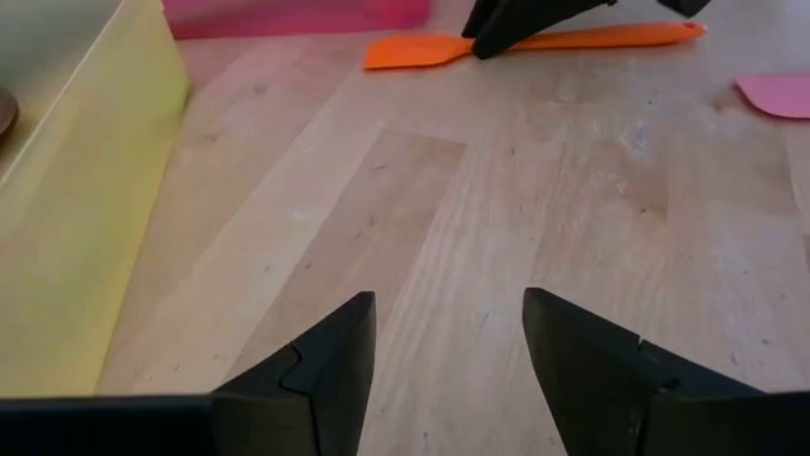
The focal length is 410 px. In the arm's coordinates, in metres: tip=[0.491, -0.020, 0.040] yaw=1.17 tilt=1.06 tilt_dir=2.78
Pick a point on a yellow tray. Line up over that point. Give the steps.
Yellow tray: at (91, 63)
Where the gripper would land: (446, 368)
Gap right in the picture ≈ -0.147 m
Gap up in the picture ≈ 0.115 m
Picture right, in the arm's axes = (cos(yaw), sin(yaw)) = (cos(1.17), sin(1.17)) = (0.390, 0.921)
Picture up, in the arm's axes = (-sin(yaw), cos(yaw)) = (-0.921, 0.390)
Move = gap right * picture right + gap up * picture up = -0.147 * (0.390, 0.921) + 0.115 * (-0.921, 0.390) = (-0.163, -0.091) m
Target = tip + move = (0.491, -0.020) + (-0.163, -0.091) = (0.328, -0.111) m
Length of the move = sqrt((-0.163)^2 + (-0.091)^2) = 0.187 m
Lined up already (within 0.02 m)? 0.187 >= 0.02, so no
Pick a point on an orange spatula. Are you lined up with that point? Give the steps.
Orange spatula: at (400, 51)
Where the gripper would land: (446, 368)
Gap right in the picture ≈ -0.017 m
Gap up in the picture ≈ 0.208 m
Picture right, in the arm's axes = (cos(yaw), sin(yaw)) = (cos(1.17), sin(1.17)) = (0.390, 0.921)
Picture up, in the arm's axes = (-sin(yaw), cos(yaw)) = (-0.921, 0.390)
Move = gap right * picture right + gap up * picture up = -0.017 * (0.390, 0.921) + 0.208 * (-0.921, 0.390) = (-0.198, 0.065) m
Target = tip + move = (0.491, -0.020) + (-0.198, 0.065) = (0.293, 0.045) m
Length of the move = sqrt((-0.198)^2 + 0.065^2) = 0.208 m
Lined up (within 0.02 m)? 0.208 >= 0.02, so no
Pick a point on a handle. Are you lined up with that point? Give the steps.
Handle: at (656, 33)
Where the gripper would land: (446, 368)
Gap right in the picture ≈ 0.139 m
Gap up in the picture ≈ 0.193 m
Picture right, in the arm's axes = (cos(yaw), sin(yaw)) = (cos(1.17), sin(1.17)) = (0.390, 0.921)
Picture up, in the arm's axes = (-sin(yaw), cos(yaw)) = (-0.921, 0.390)
Move = gap right * picture right + gap up * picture up = 0.139 * (0.390, 0.921) + 0.193 * (-0.921, 0.390) = (-0.124, 0.203) m
Target = tip + move = (0.491, -0.020) + (-0.124, 0.203) = (0.367, 0.183) m
Length of the move = sqrt((-0.124)^2 + 0.203^2) = 0.238 m
Lined up (within 0.02 m)? 0.238 >= 0.02, so no
